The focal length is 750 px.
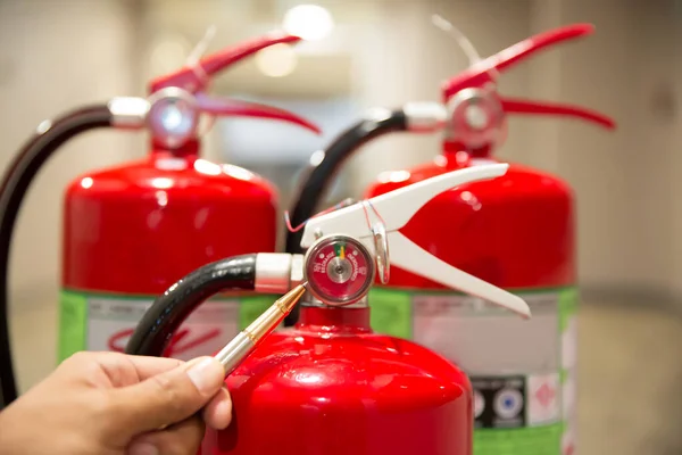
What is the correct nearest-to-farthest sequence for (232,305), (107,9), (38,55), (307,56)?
(232,305) < (38,55) < (107,9) < (307,56)

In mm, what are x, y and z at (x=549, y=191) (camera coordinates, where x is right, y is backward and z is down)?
(147, -533, -25)

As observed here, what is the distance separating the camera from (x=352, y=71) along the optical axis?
1363mm

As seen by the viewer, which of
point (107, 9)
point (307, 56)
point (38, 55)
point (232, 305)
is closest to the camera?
point (232, 305)

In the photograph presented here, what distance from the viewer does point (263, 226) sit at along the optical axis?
55 centimetres

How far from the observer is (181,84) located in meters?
0.58

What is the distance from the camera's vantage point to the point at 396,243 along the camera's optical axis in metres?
0.40

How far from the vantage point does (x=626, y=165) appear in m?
1.06

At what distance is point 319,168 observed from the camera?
1.96ft

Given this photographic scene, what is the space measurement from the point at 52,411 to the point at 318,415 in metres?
0.11

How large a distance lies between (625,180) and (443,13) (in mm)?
394

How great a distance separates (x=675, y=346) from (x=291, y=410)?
80 centimetres

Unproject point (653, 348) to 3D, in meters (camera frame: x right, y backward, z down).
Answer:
(0.42, -1.01, 0.16)

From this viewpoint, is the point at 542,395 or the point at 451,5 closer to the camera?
the point at 542,395

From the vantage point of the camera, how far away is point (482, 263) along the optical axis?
513 millimetres

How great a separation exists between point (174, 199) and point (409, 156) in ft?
2.54

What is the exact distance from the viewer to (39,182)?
994mm

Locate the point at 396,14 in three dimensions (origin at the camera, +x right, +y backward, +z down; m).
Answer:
(0.09, -1.26, -0.35)

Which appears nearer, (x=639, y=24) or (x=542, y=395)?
(x=542, y=395)

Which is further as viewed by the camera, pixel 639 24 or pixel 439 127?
pixel 639 24

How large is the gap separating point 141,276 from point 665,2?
851mm

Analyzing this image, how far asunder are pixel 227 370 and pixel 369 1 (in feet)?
3.41

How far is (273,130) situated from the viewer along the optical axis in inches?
59.1
